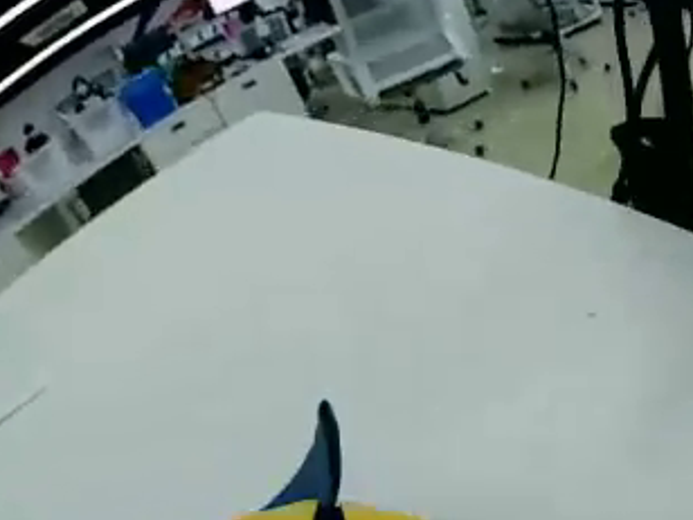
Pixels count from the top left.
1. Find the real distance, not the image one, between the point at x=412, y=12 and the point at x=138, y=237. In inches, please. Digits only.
66.7
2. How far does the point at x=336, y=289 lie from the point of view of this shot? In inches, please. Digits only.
12.6
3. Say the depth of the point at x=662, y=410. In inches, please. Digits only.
6.0
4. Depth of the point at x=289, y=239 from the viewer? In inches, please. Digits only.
16.2
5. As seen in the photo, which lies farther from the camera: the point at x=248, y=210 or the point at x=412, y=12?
point at x=412, y=12
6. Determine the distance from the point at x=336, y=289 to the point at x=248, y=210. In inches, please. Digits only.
9.1
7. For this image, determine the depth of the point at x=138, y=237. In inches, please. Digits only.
25.2
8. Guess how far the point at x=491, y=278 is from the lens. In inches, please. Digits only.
10.3
